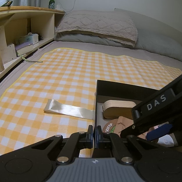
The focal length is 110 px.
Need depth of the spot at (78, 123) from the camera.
Somewhere near 215 millimeters.

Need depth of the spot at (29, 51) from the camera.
Somewhere near 497 millimeters.

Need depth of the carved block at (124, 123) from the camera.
Somewhere near 195 millimeters.

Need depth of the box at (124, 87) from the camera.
Somewhere near 253 millimeters.

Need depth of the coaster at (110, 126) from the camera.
Somewhere near 200 millimeters.

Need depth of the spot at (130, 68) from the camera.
Somewhere near 502 millimeters.

